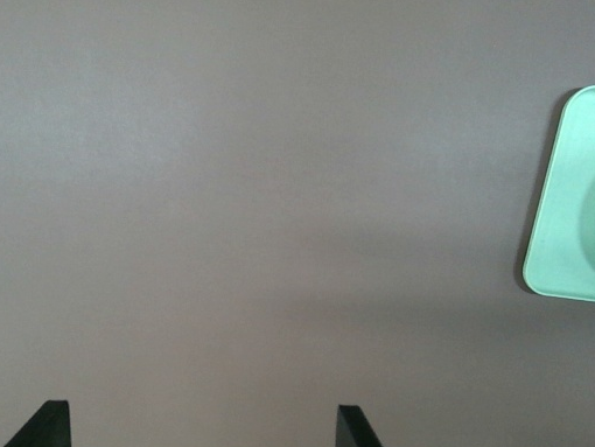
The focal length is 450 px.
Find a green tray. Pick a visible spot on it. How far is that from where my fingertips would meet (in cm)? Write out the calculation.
Where the fingertips would meet: pixel (203, 430), depth ≈ 16.4 cm
Green tray: pixel (564, 253), depth ≈ 59.1 cm
Forward = object depth − fingertip depth = 59.1 − 16.4 = 42.7 cm
Right of the fingertips ≈ 44.8 cm
Down from the fingertips ≈ -7.0 cm
Distance = √(forward² + right² + down²) = √(42.7² + 44.8² + (-7.0)²) = 62.3 cm
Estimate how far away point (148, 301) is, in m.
0.615
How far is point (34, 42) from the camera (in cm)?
56.0
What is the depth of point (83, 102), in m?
0.571
